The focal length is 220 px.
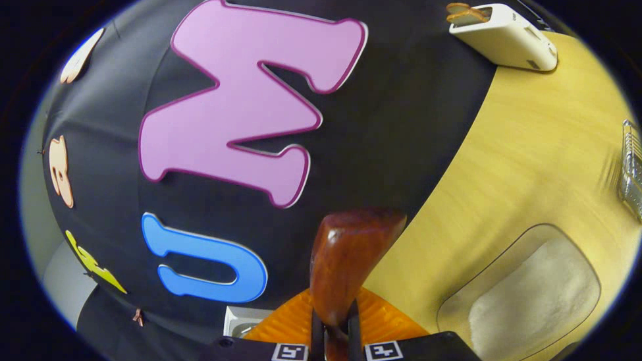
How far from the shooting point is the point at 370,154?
1.187ft

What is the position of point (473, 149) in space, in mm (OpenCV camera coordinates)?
(343, -88, 380)

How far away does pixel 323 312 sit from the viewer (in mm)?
85

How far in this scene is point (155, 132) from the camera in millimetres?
255

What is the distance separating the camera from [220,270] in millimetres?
384

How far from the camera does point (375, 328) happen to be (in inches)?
2.95

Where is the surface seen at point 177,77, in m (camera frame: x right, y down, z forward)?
(-0.219, -0.185, 0.228)

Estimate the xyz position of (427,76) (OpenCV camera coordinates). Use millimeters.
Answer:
(193, -225, 309)

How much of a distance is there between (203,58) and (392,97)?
31.3 cm

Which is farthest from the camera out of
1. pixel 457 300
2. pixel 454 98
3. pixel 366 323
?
pixel 454 98

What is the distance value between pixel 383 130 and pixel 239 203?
28.8 centimetres

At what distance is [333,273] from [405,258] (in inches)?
20.52

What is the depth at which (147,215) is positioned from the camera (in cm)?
30.9

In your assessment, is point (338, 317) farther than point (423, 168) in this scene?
No

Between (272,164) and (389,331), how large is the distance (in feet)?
0.966

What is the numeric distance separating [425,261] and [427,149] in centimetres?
29.7

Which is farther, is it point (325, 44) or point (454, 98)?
point (454, 98)

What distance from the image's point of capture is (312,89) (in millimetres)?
282

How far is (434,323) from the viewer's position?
295 mm

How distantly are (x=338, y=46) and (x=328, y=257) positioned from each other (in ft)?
1.042

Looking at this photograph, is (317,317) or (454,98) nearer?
(317,317)

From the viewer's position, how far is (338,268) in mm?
76

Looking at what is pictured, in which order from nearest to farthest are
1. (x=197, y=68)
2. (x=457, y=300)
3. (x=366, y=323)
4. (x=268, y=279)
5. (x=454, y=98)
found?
(x=366, y=323) → (x=197, y=68) → (x=457, y=300) → (x=454, y=98) → (x=268, y=279)
